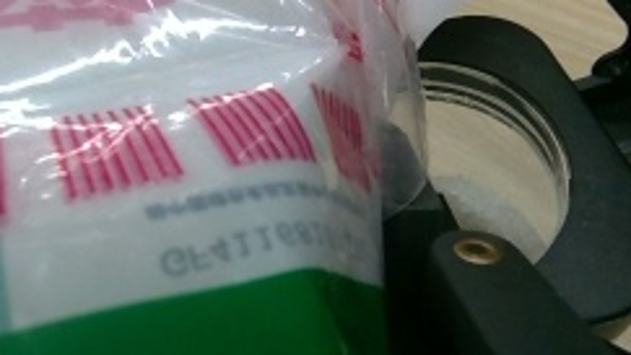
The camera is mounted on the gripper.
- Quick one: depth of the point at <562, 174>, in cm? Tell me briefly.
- Approximately 10.6cm.
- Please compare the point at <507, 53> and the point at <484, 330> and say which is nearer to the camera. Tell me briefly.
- the point at <484, 330>
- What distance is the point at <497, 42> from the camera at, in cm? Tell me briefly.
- Roughly 12.3cm from the viewpoint.
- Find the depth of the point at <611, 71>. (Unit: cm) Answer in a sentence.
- The depth is 11.3cm.
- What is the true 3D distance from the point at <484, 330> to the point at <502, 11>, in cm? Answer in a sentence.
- I'd say 21.1cm.
